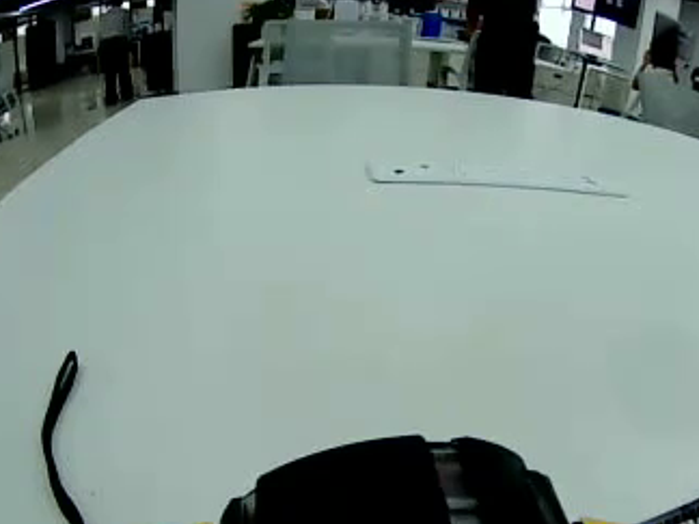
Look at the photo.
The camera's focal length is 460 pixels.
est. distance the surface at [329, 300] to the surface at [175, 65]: 573.0 centimetres.
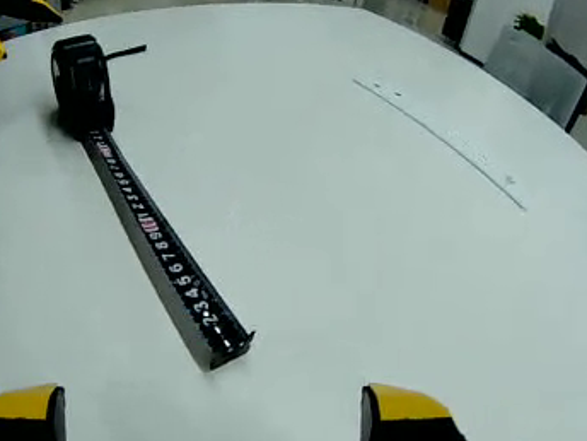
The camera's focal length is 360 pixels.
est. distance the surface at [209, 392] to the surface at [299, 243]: 12.1 centimetres.
